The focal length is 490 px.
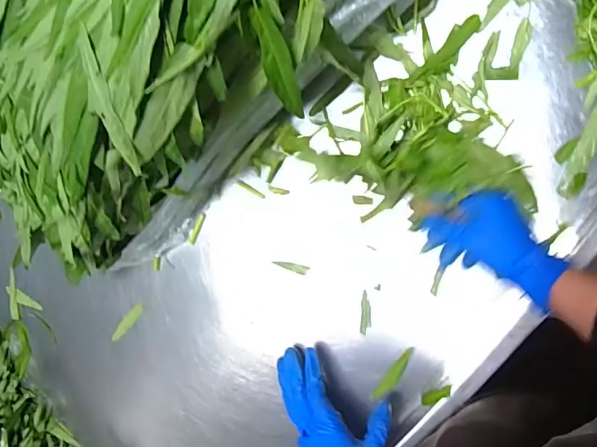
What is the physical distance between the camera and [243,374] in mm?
567

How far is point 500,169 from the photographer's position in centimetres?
43.8

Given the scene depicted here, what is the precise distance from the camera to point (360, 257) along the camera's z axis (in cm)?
51.9

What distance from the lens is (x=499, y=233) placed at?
1.351ft

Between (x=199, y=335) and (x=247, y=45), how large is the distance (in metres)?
0.35

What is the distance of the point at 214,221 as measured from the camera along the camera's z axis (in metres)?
0.57

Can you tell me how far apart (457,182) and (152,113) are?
0.903 feet

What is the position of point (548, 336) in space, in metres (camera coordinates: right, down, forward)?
(0.230, 0.113, 0.411)

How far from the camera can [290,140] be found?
53.0cm

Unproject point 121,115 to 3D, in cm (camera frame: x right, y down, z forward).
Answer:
(-14.8, -8.0, 37.0)

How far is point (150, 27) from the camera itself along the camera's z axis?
0.34 meters

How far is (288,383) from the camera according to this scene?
510mm

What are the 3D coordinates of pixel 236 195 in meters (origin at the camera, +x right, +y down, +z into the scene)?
(-0.072, -0.031, 0.557)

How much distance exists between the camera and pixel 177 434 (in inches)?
23.68
